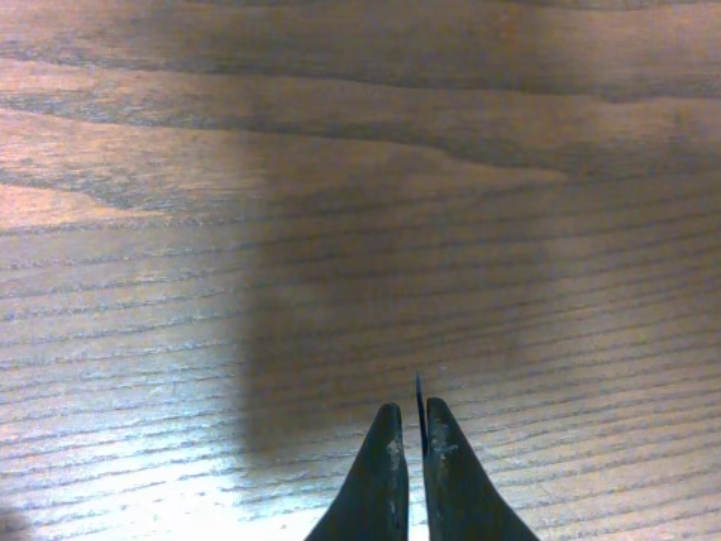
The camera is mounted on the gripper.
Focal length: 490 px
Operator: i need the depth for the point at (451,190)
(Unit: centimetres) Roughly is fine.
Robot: 12
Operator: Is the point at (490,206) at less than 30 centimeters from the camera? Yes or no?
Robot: Yes.
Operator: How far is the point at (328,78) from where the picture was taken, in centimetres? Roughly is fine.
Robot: 12
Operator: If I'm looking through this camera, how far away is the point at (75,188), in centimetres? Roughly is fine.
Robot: 12
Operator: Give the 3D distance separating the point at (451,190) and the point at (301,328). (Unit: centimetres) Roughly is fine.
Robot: 5
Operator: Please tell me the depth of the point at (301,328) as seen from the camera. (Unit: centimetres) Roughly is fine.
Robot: 12
